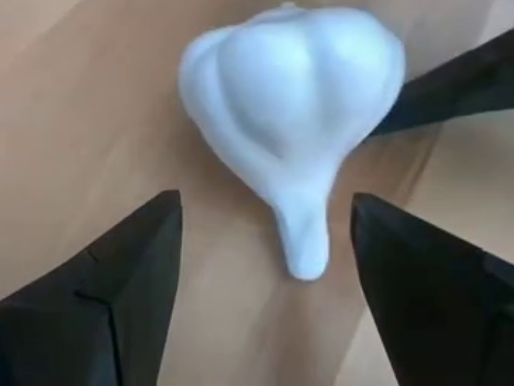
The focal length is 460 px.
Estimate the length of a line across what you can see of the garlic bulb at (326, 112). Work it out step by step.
True span ≈ 5.0 cm
Edge pixels: (235, 172), (403, 63)
Span in pixels = √((403 - 235)² + (172 - 63)²) = 200 px
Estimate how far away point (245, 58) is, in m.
0.10
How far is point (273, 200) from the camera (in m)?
0.12
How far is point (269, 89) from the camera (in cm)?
10.5
